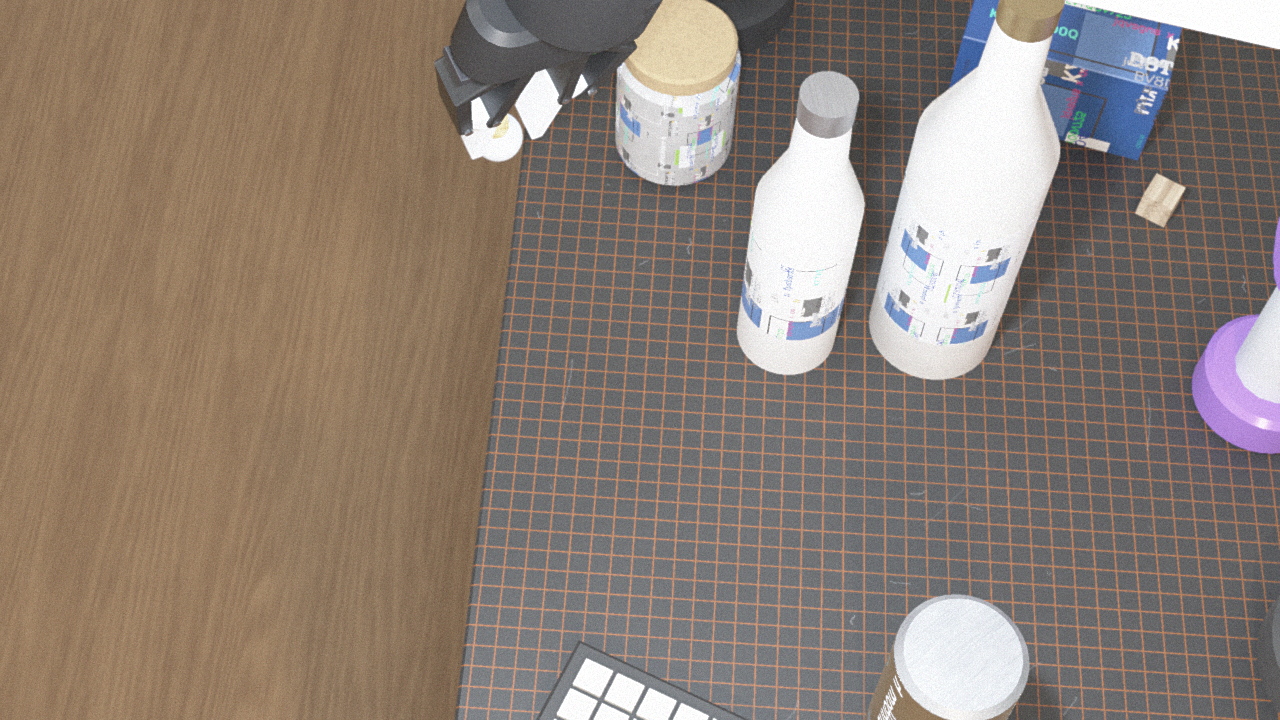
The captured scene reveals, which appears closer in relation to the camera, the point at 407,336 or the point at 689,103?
the point at 689,103

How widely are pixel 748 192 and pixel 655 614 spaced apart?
0.297 metres

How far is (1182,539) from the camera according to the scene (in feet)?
3.523

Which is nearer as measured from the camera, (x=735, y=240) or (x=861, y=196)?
(x=861, y=196)

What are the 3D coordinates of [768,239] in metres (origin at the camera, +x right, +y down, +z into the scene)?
(0.070, -0.066, 1.015)

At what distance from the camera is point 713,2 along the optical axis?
1223 millimetres

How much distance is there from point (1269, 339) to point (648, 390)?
35.6cm

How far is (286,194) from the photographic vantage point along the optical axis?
2.307m

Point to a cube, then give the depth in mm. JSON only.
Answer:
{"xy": [1160, 200], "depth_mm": 1171}

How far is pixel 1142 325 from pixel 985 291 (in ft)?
0.518

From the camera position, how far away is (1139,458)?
110.0 centimetres

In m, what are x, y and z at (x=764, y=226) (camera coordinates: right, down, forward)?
(0.068, -0.073, 1.011)

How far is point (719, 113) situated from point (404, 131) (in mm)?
1282

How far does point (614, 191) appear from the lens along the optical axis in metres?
1.187

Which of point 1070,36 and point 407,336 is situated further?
point 407,336

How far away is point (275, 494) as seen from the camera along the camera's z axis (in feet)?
6.885

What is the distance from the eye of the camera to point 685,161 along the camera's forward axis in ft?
3.813

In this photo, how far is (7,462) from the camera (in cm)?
211.0
